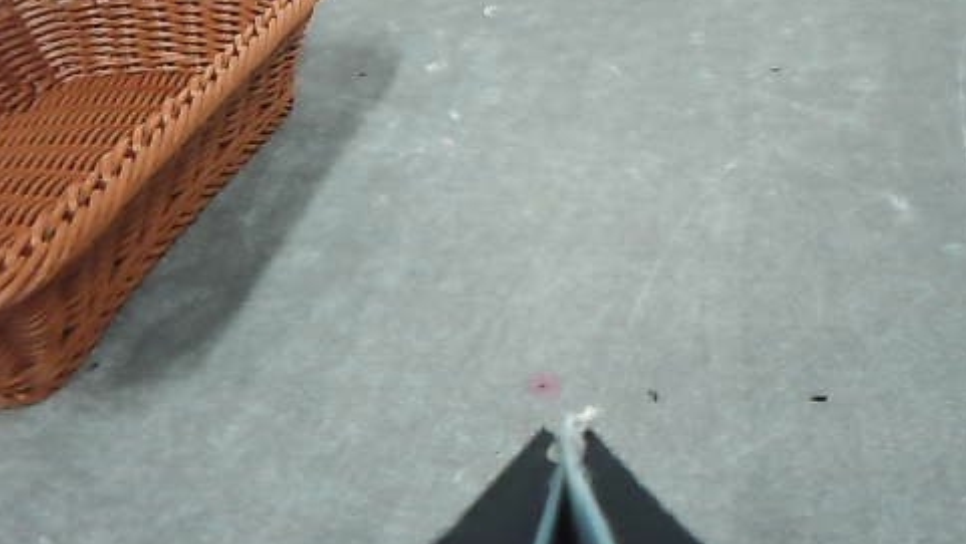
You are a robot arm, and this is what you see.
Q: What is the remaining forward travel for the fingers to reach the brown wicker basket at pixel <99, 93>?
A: 0.362 metres.
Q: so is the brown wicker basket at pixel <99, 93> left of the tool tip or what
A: Yes.
